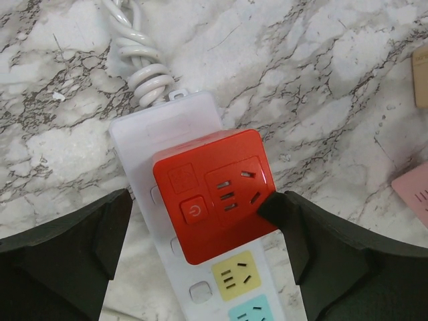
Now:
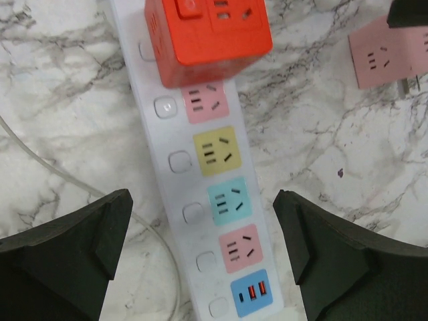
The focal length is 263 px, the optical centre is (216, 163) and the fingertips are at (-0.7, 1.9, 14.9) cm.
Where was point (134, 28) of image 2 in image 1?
[143, 179]
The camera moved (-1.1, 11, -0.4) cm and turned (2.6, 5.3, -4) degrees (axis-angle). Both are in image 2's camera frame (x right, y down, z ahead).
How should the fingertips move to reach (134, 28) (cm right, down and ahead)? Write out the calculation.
Same point in image 1: (143, 179)
Lens distortion: small
Without the rotation = (143, 179) rotated by (-2.6, -5.3, 4) degrees = (114, 186)
Shift in y = 186 - 28 = 158 px
Pixels from centre = 186 - 163 = 23 px
Depth = (focal length * move down - pixels from centre * move ahead) / shift = (263 * 11 - 23 * (-0.4)) / 158 = (2893 - (-9.2)) / 158 = 2902.2 / 158 = 18.4 cm
Right of the camera ~ -5.8 cm
Down from the camera ~ -9.6 cm
From the fingertips = (right, down, depth) - fingertips = (-5.8, -9.6, 18.4) - (-0.7, 1.9, 14.9) = (-5.1, -11.5, 3.5) cm
Between the fingers? no
